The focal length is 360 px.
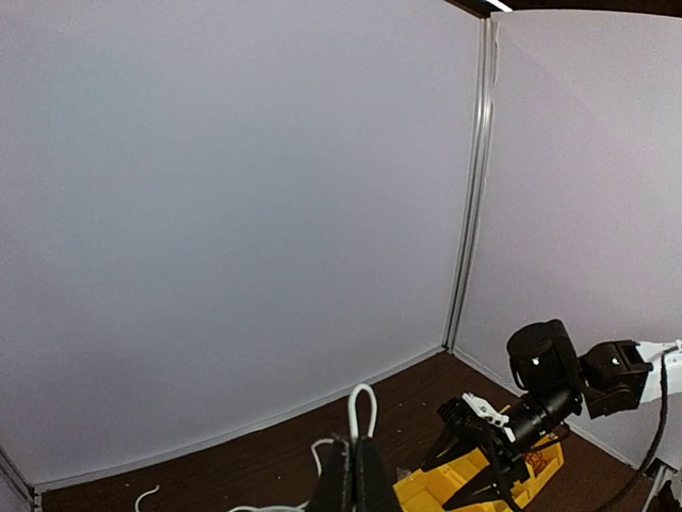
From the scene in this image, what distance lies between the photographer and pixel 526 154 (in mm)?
768

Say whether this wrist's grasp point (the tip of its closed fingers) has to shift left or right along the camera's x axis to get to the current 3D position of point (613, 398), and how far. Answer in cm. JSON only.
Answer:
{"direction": "right", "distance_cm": 27.9}

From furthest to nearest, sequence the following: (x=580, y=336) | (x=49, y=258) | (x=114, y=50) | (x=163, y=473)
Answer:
(x=580, y=336) → (x=163, y=473) → (x=49, y=258) → (x=114, y=50)

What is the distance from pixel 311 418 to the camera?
2.503ft

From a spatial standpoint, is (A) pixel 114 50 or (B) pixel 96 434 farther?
(B) pixel 96 434

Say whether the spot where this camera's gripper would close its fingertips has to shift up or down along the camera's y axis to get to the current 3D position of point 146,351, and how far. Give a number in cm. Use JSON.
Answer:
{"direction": "down", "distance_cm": 9.5}

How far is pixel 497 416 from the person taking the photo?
1.073 ft

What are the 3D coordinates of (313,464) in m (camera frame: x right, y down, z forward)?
(-0.072, 0.392, 0.639)

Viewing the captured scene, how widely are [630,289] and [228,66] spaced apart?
34.69 inches

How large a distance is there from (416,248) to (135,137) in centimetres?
65.0

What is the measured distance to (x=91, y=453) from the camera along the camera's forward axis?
52.3 centimetres

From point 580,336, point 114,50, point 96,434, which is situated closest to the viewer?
point 114,50

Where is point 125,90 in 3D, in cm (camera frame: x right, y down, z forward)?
(-32.3, -25.4, 40.4)

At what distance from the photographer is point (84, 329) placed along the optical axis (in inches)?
18.63

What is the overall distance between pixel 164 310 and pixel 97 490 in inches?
16.11

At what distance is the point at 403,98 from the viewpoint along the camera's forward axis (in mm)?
691

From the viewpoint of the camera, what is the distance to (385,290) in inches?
33.31

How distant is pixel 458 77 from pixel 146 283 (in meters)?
0.80

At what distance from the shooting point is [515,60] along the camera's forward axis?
28.36 inches

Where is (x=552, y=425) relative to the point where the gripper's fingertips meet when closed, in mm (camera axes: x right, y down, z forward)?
(228, 126, 243)

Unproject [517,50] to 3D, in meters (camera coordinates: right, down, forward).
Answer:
(0.410, -0.530, 0.706)

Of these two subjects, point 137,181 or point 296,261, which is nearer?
point 137,181

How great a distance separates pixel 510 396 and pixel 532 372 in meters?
0.59

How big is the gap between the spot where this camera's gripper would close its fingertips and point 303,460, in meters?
0.66

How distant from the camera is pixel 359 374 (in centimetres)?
89.3

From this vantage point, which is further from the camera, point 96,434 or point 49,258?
point 96,434

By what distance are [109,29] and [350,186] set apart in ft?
1.69
